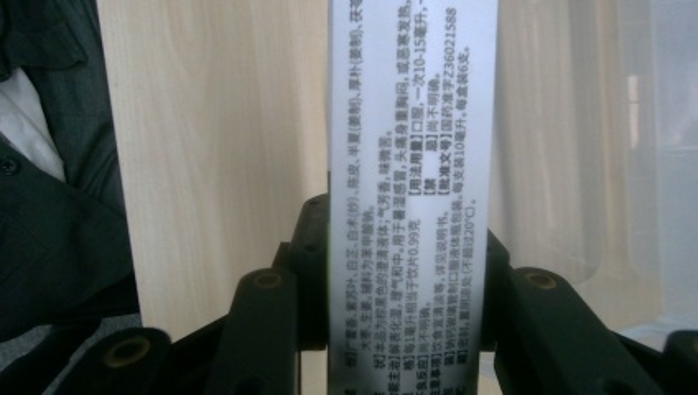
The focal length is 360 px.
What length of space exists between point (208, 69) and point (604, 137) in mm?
338

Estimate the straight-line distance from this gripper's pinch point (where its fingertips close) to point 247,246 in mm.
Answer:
196

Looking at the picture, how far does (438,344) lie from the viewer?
71 mm

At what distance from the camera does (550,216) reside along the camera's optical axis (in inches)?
12.34

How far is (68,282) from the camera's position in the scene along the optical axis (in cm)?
34.7

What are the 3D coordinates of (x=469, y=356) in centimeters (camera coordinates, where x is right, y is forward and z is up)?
(2.5, 7.2, -3.2)

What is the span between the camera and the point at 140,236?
0.896 ft

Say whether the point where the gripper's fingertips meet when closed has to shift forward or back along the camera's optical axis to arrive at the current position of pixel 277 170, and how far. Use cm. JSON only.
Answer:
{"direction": "forward", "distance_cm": 16.9}

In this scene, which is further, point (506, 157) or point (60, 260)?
point (60, 260)

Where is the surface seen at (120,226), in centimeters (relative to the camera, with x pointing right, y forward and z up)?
(-23.0, 36.0, -2.9)

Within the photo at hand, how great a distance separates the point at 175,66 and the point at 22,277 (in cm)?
24.3

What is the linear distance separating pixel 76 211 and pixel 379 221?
0.375 m

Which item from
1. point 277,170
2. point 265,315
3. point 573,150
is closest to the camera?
point 265,315

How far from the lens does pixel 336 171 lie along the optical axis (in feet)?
0.212

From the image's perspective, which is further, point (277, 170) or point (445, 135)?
point (277, 170)

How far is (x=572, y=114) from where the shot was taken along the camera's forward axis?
30.7cm

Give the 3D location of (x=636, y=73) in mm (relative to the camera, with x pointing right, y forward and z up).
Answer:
(252, 311, 109)

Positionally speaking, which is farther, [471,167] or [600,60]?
[600,60]

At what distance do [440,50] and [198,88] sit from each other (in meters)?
0.251

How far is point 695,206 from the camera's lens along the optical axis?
331mm

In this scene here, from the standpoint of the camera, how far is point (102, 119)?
1.135 feet

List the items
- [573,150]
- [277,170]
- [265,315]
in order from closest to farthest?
[265,315], [277,170], [573,150]

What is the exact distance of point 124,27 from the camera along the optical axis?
0.852ft

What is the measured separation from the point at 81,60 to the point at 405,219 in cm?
40.3

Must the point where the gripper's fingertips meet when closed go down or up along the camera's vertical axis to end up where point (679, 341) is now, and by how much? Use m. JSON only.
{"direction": "down", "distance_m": 0.018}

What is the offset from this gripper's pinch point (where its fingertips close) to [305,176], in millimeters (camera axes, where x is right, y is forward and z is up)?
(-43, 172, 23)

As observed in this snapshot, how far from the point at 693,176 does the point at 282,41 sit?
386 millimetres
